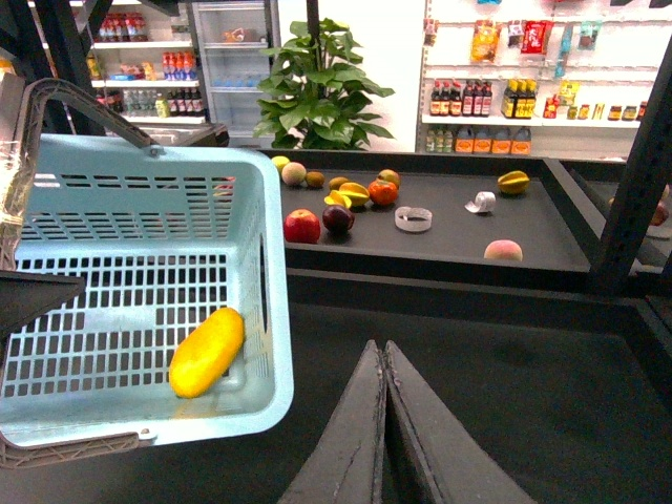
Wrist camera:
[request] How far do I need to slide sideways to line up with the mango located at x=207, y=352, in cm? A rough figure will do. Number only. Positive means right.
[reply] -17
